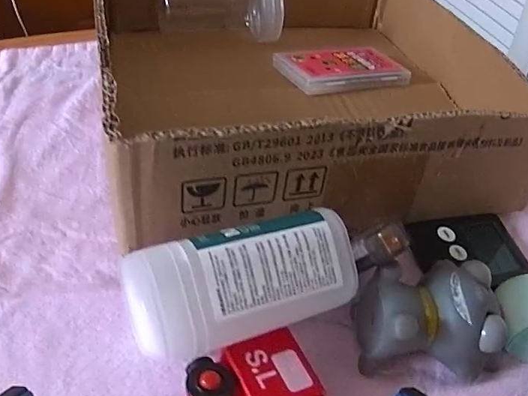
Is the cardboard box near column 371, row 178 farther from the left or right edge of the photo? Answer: left
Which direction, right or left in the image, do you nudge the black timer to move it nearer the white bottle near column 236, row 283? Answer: left
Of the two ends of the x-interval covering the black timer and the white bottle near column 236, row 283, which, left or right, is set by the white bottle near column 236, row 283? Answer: left
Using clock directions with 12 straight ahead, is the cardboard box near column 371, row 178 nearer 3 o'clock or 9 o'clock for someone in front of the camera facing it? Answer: 9 o'clock
